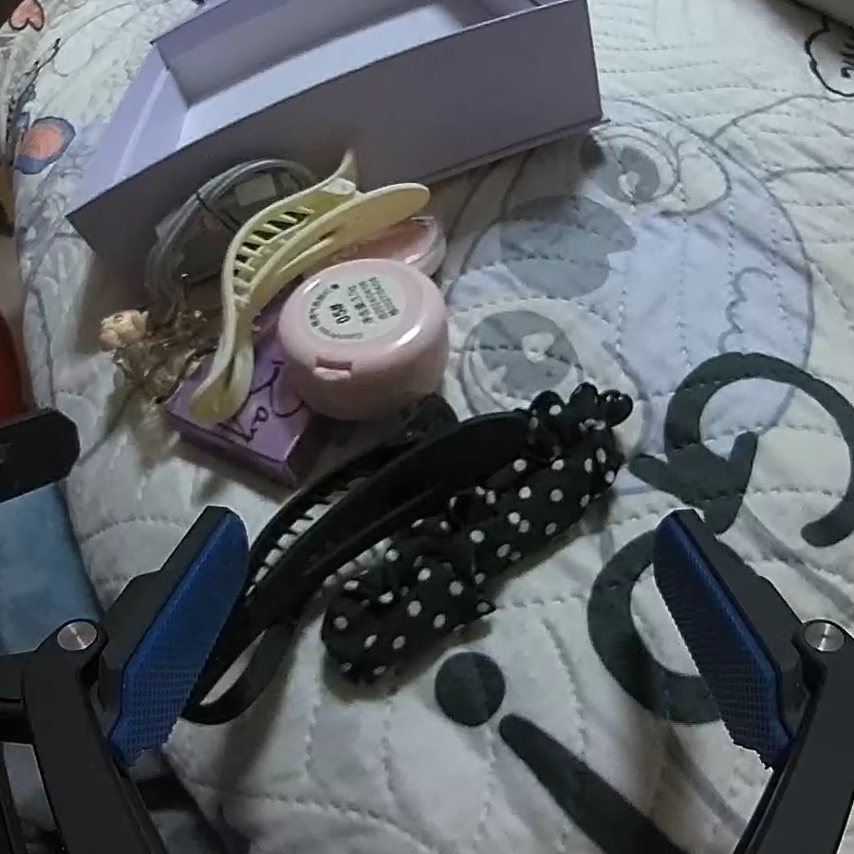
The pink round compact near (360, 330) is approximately 0.045 m in width.
